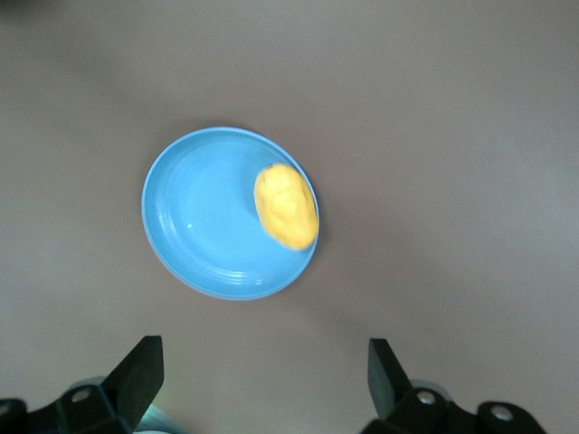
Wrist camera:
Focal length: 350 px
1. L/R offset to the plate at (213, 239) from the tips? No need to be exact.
left by 8 centimetres
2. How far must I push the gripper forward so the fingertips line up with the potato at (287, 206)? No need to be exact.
17 centimetres
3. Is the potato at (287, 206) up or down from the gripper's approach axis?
up
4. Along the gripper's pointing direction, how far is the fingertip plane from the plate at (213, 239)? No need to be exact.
24 centimetres
